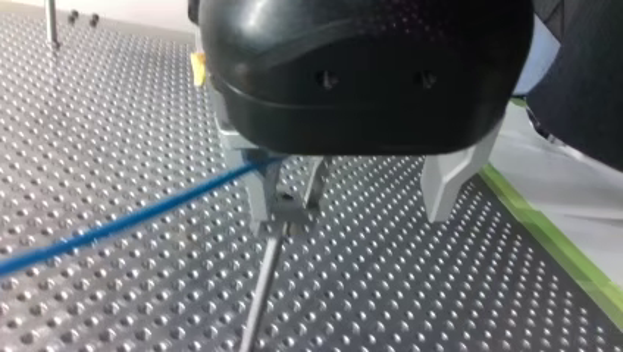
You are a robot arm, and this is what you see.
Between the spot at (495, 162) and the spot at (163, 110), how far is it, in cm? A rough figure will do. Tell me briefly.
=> 46 cm
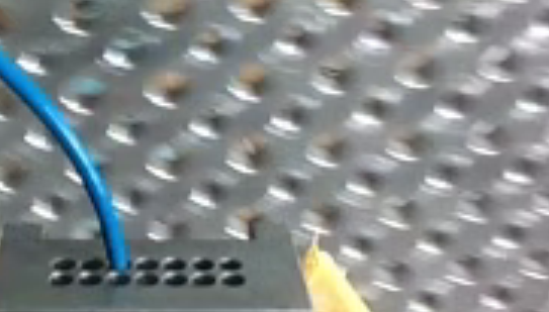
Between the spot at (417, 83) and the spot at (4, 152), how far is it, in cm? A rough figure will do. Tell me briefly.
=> 10 cm
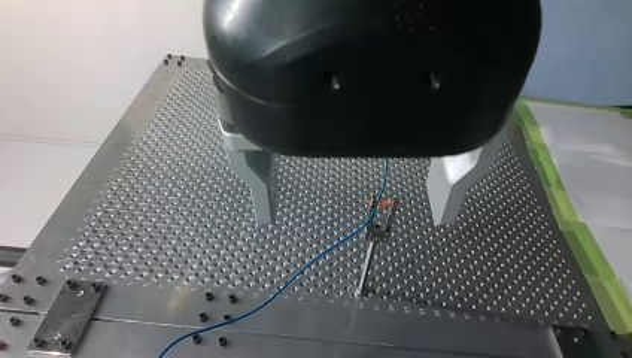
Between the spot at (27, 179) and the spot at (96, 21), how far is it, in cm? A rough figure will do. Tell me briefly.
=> 65 cm
